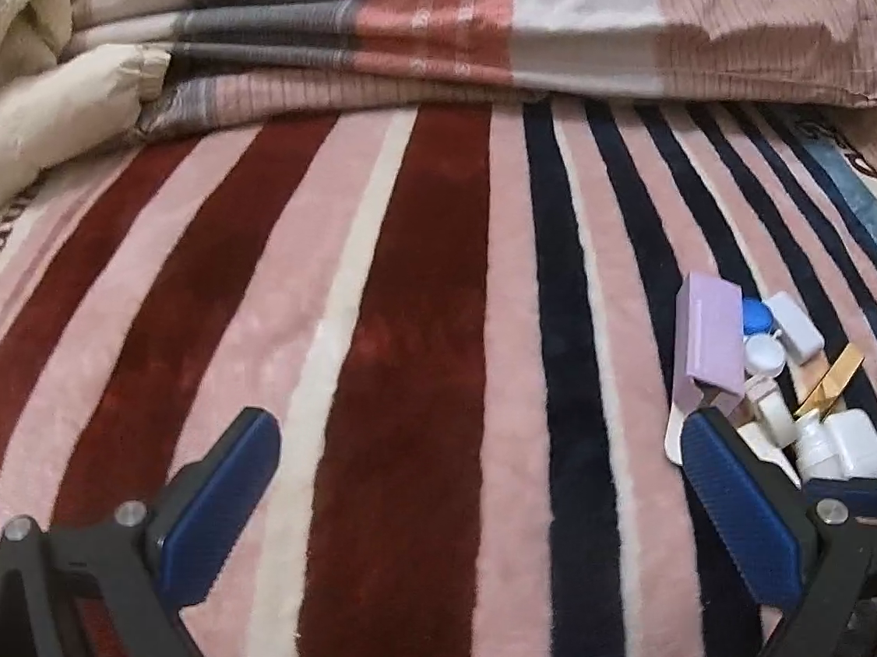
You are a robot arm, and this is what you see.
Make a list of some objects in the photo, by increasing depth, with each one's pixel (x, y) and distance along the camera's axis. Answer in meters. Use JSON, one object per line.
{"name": "purple box", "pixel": [709, 353], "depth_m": 0.233}
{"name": "white round container", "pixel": [764, 356], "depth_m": 0.251}
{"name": "blue round container", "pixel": [757, 318], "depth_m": 0.271}

